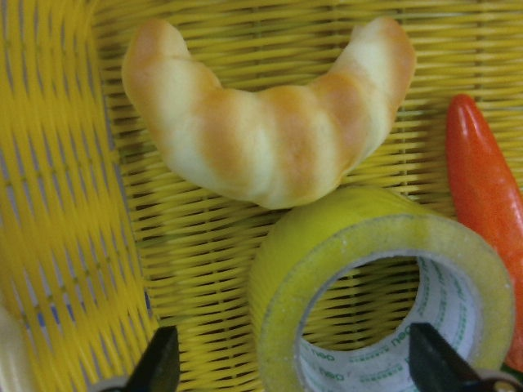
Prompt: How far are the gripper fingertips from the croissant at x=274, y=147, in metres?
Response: 0.079m in a straight line.

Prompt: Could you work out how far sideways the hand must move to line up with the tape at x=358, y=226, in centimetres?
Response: 2.4cm to the right.

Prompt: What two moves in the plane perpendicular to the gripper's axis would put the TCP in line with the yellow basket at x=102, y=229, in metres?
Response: It's 0.082m to the left and 0.043m up in the gripper's frame.

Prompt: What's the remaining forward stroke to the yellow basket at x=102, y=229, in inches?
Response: It's 0.3in.

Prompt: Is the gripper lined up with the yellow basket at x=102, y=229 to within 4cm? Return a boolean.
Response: False

